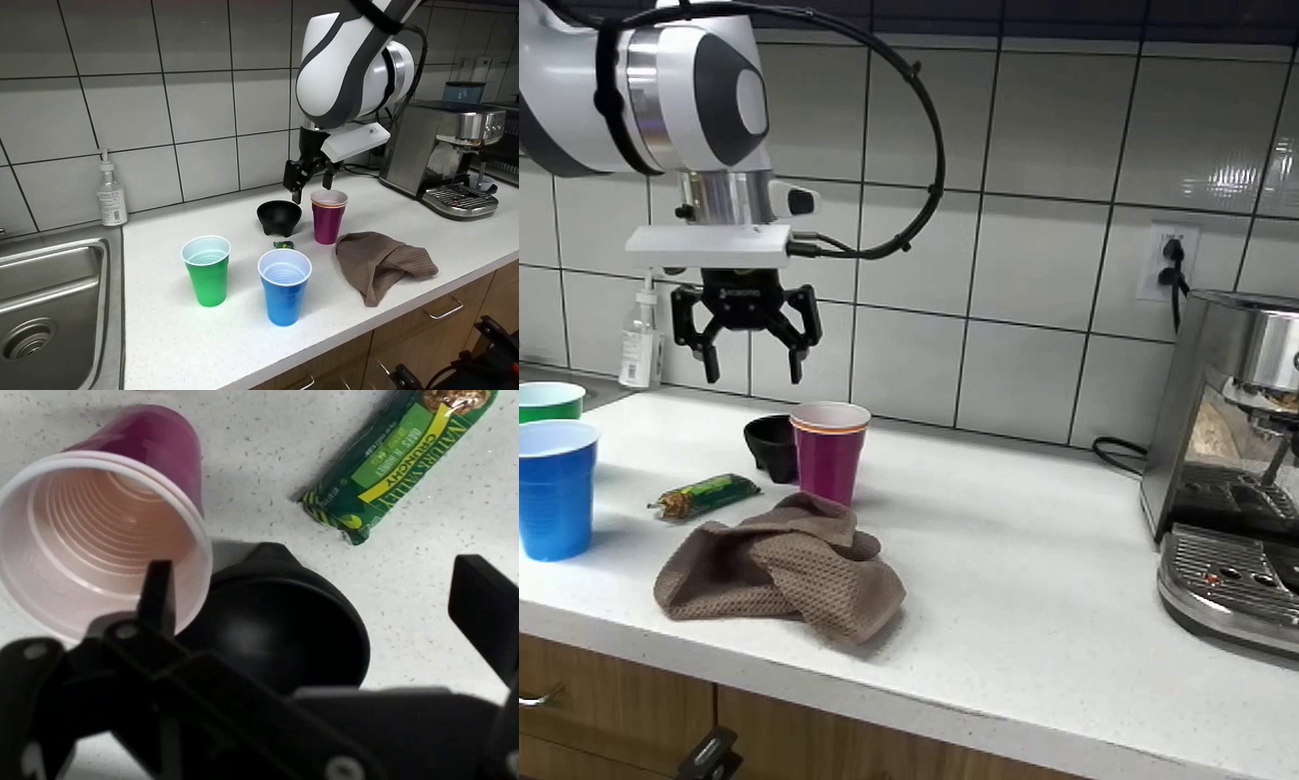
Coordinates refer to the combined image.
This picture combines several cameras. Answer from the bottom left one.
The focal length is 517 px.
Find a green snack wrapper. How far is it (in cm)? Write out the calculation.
Position in the image: (404, 440)
Edges: (381, 408), (438, 460)
Size in pixels = sqrt((438 - 381)^2 + (460 - 408)^2) = 77 px
True size ≈ 4.2 cm
Distance = focal length * true size / size in pixels = 517 * 4.2 / 77 = 28.2 cm
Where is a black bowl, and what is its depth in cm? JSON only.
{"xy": [279, 625], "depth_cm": 34.1}
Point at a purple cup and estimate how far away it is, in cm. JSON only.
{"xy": [99, 532], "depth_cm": 25.5}
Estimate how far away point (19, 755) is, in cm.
8.2
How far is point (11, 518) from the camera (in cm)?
21.3
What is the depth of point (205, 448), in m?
0.318
